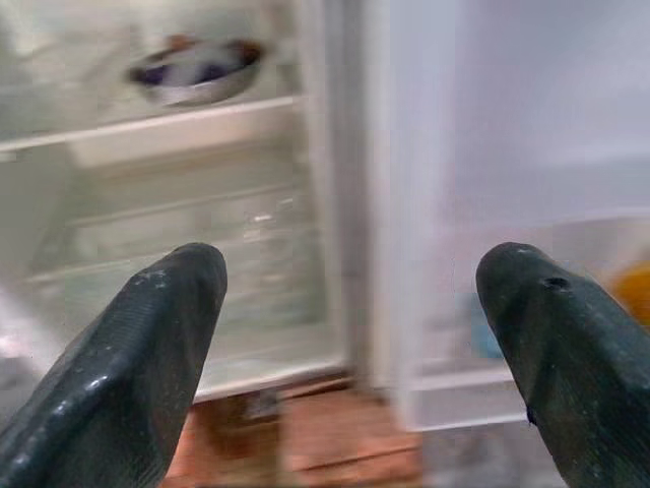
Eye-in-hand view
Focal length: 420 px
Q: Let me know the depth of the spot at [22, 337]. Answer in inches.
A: Close to 19.9 inches.
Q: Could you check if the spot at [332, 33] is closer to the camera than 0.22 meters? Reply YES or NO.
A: NO
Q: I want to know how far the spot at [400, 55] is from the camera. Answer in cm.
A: The depth is 26.4 centimeters.
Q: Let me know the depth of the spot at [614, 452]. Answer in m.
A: The depth is 0.060 meters.
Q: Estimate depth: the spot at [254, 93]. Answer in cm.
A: That's 45.0 centimeters.
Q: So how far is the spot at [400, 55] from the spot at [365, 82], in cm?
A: About 4.8 centimeters, straight-line.
